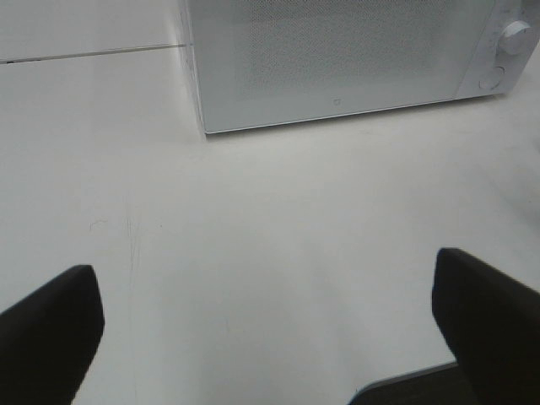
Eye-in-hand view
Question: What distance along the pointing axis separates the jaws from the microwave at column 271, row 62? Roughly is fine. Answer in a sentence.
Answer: The axial distance from the jaws to the microwave at column 271, row 62 is 15 inches.

